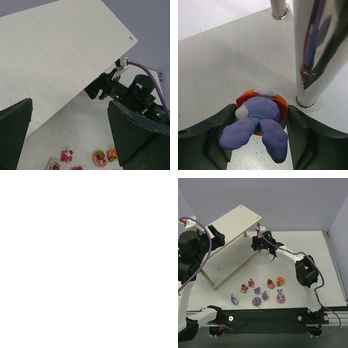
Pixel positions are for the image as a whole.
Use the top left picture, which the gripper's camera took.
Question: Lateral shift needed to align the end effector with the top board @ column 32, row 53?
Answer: It comes to 71 millimetres to the left.

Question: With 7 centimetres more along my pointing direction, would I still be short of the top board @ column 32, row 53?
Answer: yep

